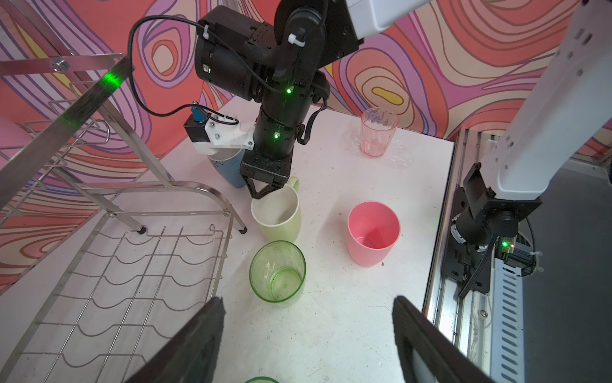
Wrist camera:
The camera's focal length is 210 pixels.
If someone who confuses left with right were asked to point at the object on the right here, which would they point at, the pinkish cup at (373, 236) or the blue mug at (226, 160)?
the blue mug
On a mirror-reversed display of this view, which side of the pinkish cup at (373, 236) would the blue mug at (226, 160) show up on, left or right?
right
